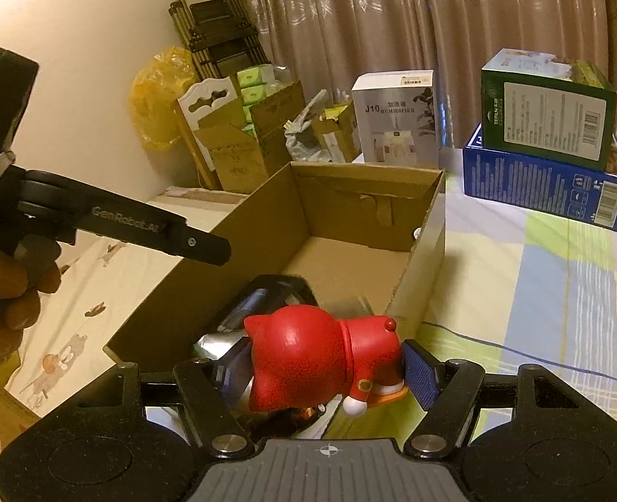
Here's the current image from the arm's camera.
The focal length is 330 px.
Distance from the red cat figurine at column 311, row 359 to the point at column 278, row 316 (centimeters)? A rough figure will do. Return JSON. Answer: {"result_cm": 2}
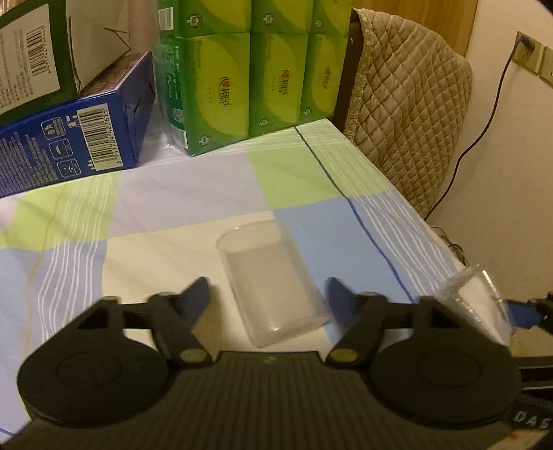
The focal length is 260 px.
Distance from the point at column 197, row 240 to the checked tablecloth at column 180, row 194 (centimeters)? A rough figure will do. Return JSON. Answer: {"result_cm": 6}
